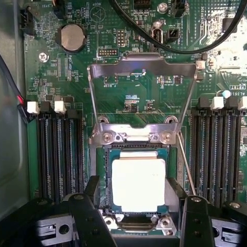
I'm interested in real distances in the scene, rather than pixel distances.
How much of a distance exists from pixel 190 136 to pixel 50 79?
0.122 meters

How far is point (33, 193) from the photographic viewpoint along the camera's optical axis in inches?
6.67

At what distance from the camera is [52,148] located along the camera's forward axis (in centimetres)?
16.4

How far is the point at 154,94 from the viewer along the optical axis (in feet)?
0.534

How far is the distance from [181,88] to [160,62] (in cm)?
6.1

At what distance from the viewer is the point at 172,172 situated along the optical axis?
165 mm

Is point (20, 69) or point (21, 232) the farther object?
point (20, 69)

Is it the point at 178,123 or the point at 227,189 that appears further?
the point at 227,189

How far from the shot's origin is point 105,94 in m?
0.163

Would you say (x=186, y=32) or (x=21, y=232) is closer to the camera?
(x=21, y=232)

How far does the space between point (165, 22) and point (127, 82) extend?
0.054 metres

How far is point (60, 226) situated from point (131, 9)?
0.156 m

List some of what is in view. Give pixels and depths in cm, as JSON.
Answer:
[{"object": "socket", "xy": [108, 172], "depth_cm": 16.3}, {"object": "cpu", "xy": [138, 184], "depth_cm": 15.9}]

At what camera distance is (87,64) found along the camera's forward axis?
162mm

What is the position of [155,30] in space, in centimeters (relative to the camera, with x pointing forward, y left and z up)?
(14.7, -2.3, 6.7)

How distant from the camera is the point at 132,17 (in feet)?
0.521

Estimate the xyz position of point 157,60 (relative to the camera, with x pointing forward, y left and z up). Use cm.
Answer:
(10.6, -1.7, 3.3)

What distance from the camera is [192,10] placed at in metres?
0.158
